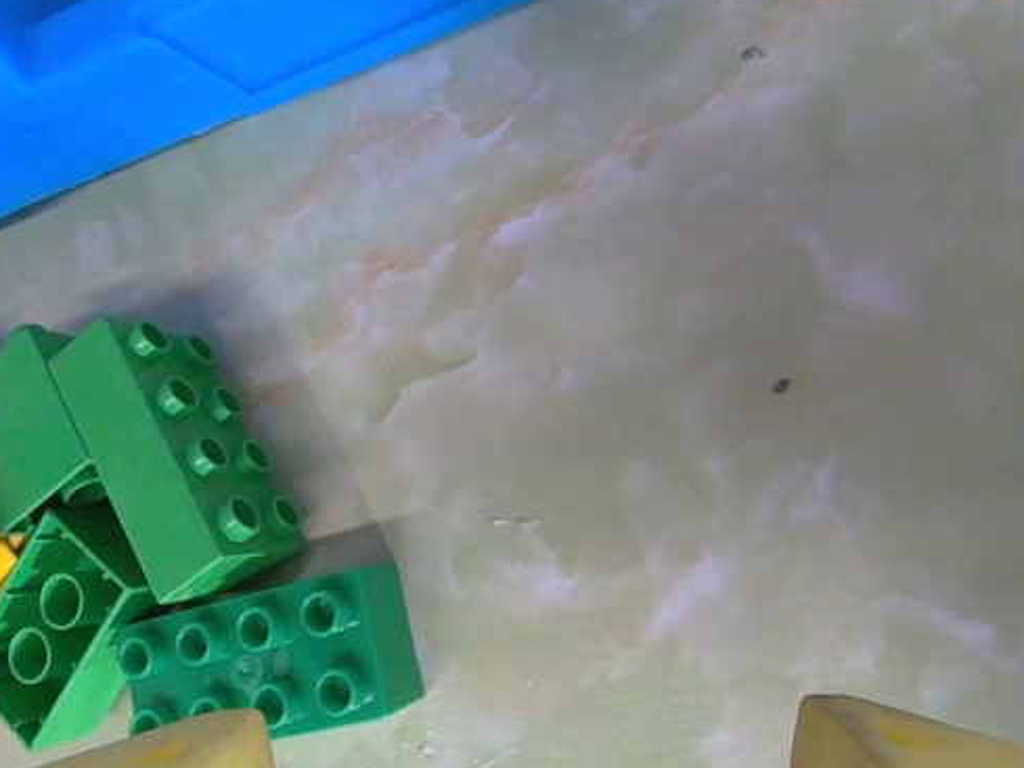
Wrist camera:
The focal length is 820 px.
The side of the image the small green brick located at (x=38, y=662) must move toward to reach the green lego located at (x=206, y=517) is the right.
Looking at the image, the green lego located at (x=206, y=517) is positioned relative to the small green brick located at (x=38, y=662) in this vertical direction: up.
